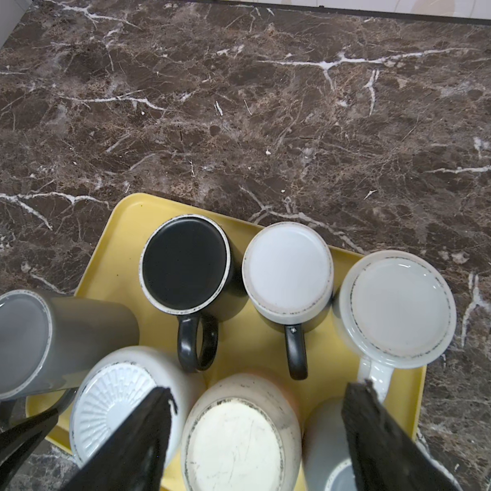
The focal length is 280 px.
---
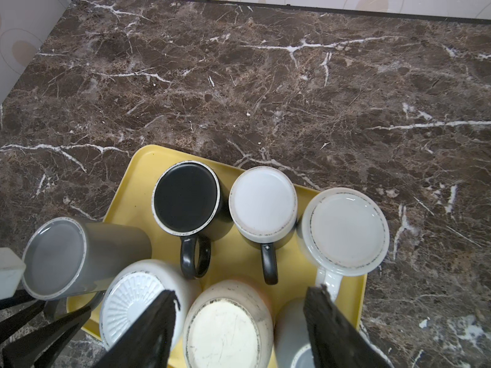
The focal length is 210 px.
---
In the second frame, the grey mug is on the left.
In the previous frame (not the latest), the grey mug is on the left.
